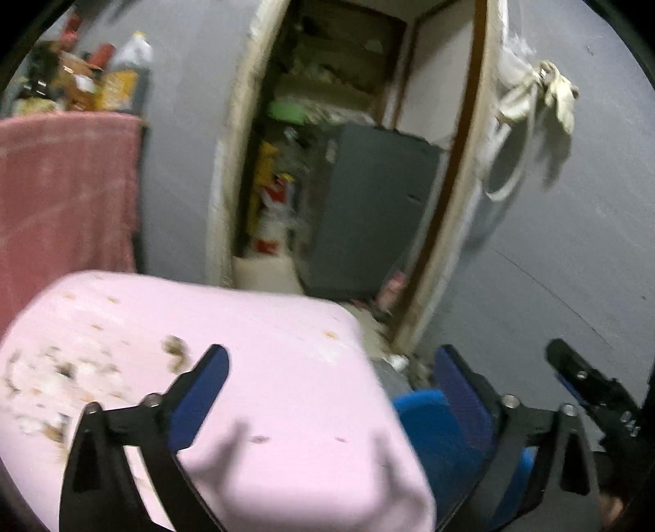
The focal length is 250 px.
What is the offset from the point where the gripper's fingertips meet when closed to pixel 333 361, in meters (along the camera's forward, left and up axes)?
(0.109, -0.004, -0.050)

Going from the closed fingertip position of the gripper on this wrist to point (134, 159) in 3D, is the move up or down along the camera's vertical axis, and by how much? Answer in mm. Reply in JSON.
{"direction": "up", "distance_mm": 295}

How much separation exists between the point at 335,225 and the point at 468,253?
0.54m

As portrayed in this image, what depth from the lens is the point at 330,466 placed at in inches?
5.48

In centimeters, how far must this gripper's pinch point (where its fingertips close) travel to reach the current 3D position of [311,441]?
9.2

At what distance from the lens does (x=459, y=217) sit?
72.8 cm

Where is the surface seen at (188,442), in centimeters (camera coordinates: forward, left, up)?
(6.2, 4.8, -5.7)

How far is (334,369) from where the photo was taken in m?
0.23

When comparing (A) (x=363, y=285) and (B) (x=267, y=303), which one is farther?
(A) (x=363, y=285)

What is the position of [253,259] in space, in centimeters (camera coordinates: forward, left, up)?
(148.3, 45.8, 10.0)

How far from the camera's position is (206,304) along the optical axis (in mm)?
276

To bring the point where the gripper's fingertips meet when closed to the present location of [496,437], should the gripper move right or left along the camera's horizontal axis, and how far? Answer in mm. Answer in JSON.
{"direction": "right", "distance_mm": 50}

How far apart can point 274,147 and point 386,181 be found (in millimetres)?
779

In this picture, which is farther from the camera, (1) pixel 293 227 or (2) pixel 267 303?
(1) pixel 293 227

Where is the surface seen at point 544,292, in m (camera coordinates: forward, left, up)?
(0.503, -0.596, -0.046)

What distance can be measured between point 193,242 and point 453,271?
833mm

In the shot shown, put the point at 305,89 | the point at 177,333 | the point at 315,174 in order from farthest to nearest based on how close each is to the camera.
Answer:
the point at 305,89, the point at 315,174, the point at 177,333

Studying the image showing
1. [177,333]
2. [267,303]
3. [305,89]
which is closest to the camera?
[177,333]

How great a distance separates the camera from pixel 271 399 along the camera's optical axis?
0.18 m

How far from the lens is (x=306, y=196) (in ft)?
4.35

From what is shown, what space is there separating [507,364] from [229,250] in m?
0.90

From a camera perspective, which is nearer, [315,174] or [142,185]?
[142,185]

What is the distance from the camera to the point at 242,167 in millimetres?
612

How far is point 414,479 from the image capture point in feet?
0.45

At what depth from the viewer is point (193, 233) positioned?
0.59 metres

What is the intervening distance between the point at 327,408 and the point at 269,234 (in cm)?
144.0

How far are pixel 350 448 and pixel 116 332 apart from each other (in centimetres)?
25.2
